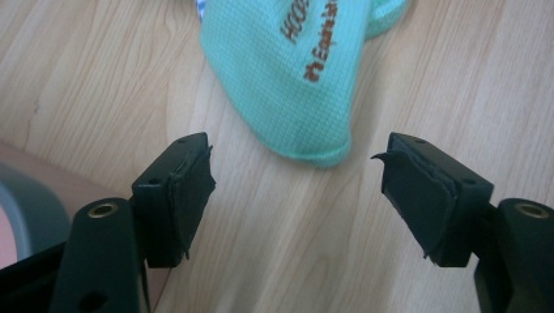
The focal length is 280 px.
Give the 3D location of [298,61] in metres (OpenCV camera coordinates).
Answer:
(0.010, -0.044, 0.132)

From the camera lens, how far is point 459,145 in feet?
0.476

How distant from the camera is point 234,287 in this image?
154 millimetres

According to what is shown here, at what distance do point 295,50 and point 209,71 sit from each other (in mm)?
74

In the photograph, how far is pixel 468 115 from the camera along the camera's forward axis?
14.7 cm

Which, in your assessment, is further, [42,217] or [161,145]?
[161,145]

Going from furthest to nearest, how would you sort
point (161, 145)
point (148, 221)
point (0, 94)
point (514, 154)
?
point (0, 94) > point (161, 145) > point (514, 154) > point (148, 221)

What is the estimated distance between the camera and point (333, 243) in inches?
5.84

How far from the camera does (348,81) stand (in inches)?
5.41

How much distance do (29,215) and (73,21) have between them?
204 mm

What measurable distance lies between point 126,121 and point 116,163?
0.029 m

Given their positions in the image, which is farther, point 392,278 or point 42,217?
point 392,278

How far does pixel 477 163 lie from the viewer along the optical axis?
5.59 inches

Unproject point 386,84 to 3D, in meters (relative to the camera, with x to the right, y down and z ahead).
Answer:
(0.061, -0.041, 0.159)

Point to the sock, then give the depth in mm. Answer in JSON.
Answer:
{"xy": [294, 78], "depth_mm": 133}

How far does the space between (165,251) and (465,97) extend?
16.0 centimetres

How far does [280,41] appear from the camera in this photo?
131mm

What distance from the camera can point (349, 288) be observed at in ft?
0.468
